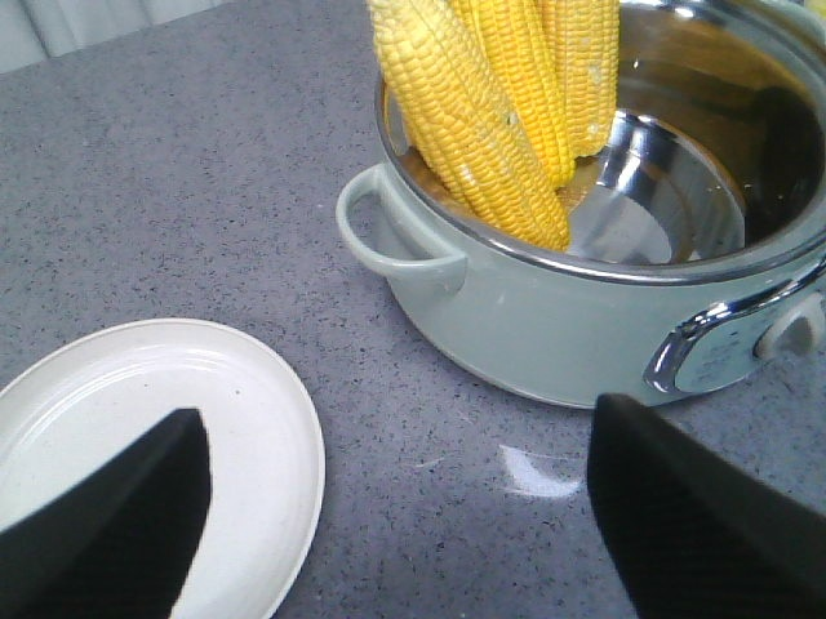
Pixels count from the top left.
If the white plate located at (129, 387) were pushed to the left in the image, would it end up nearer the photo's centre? no
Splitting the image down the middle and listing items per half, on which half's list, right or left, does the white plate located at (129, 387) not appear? right
